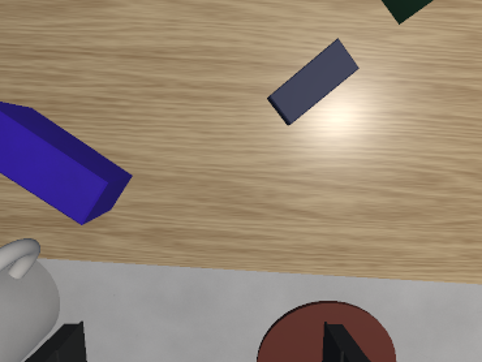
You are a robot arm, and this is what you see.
Question: to point at the coaster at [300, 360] how must the gripper move in left right and up down
(in centimeters)
Answer: right: 6.2 / down: 8.2

Question: The block at [313, 82], left or right of the fingertips, and how much in centimeters?
Answer: right: 6.0

Question: how do i move the hand so it points straight at the block at [43, 159], left/right and up/down
(in centimeters)
Answer: left: 8.8 / up: 6.5

Question: From the jaws, how far left or right is the surface at [425, 54] in centimeters?
Answer: right: 13.1

Question: Tool tip moves 20 centimetres along its heading. Still short of the coaster afterwards? Write 1 for yes and 0 for no.
Answer: 0

Question: How far ahead, along the approach direction, is the block at [313, 82] from the gripper fingers in centimeters?
Answer: 9.3

Question: How far forward until the jaws are level with the block at [43, 159] in centimeters?
Answer: 5.9

